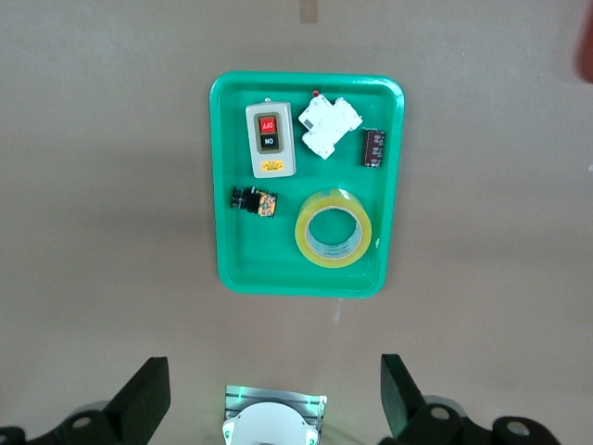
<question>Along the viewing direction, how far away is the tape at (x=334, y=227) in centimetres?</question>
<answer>about 56.8 cm</answer>
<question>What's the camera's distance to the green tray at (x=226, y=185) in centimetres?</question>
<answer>about 52.9 cm</answer>
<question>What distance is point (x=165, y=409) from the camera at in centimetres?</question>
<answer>about 14.3 cm</answer>
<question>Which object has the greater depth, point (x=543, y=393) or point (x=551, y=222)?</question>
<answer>point (x=543, y=393)</answer>
